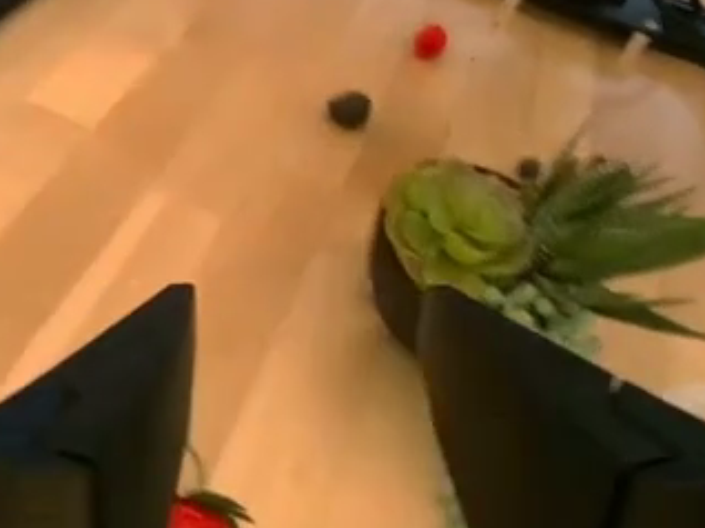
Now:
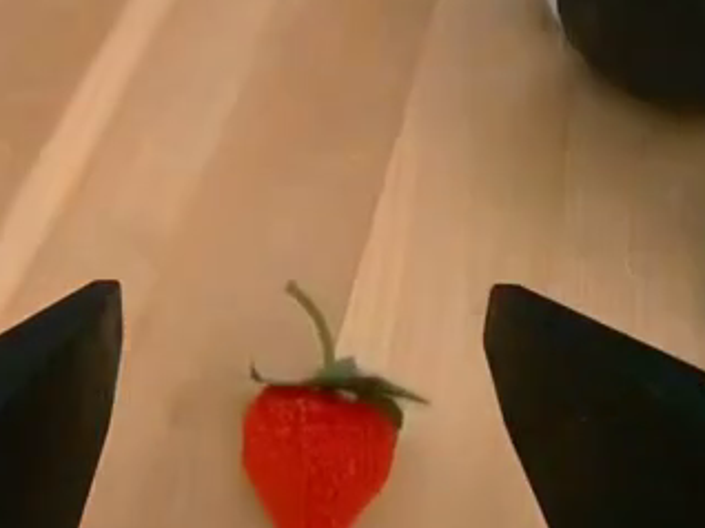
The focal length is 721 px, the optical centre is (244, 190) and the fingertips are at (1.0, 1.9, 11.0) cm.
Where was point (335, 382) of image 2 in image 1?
[203, 500]
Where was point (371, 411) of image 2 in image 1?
[220, 522]
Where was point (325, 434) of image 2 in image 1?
out of view
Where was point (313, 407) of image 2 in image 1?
[189, 512]
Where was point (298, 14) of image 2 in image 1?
[216, 267]
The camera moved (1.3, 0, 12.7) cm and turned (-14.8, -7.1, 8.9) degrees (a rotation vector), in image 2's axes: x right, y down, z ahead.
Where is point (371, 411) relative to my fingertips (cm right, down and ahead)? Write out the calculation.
Same point in image 1: (220, 522)
Lens distortion: small
Corrected for the turn = (220, 522) rotated by (14.8, 7.1, -8.9) degrees = (342, 311)
Disparity in y = 311 - 411 = -100 px
Pixels from centre = 311 - 190 = 121 px
Depth = (focal length * move down - pixels from centre * move ahead) / disparity = (721 * 0 - 121 * 12.7) / (-100) = (0 - 1536.7) / (-100) = -1536.7 / (-100) = 15.4 cm
Right of the camera = (x - centre x) * depth / focal length = (371 - 244) * 15.4 / 721 = 2.7 cm
Down from the camera = (y - centre y) * depth / focal length = (411 - 190) * 15.4 / 721 = 4.7 cm
Offset = (right, down, depth) - fingertips = (2.7, 4.7, 15.4) - (1.0, 1.9, 11.0) = (1.7, 2.8, 4.4) cm
Would closing now pinch that exact spot? no
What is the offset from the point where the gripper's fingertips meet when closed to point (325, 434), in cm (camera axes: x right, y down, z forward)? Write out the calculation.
Same point in image 1: out of view, so can't triangulate
Depth ~ 14.6 cm
Right of the camera = (x - centre x) * depth / focal length = (325 - 244) * 14.6 / 721 = 1.6 cm
Down from the camera = (y - centre y) * depth / focal length = (434 - 190) * 14.6 / 721 = 4.9 cm
Offset = (right, down, depth) - fingertips = (1.6, 4.9, 14.6) - (1.0, 1.9, 11.0) = (0.6, 3.0, 3.6) cm
Would closing now pinch that exact spot? no
